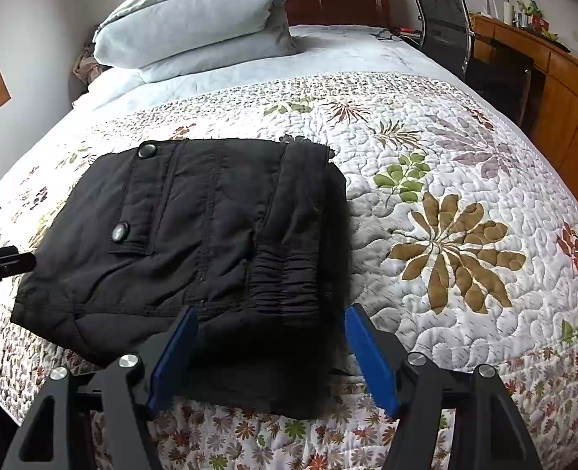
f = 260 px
| closer: the surface at (x=485, y=250) or the surface at (x=315, y=251) | The surface at (x=315, y=251) |
| farthest of the surface at (x=383, y=61) and the surface at (x=404, y=132) | The surface at (x=383, y=61) |
| more remote of the surface at (x=382, y=358) and the surface at (x=456, y=132) | The surface at (x=456, y=132) |
| d(the surface at (x=485, y=250), the surface at (x=437, y=60)) | 126.5 cm |
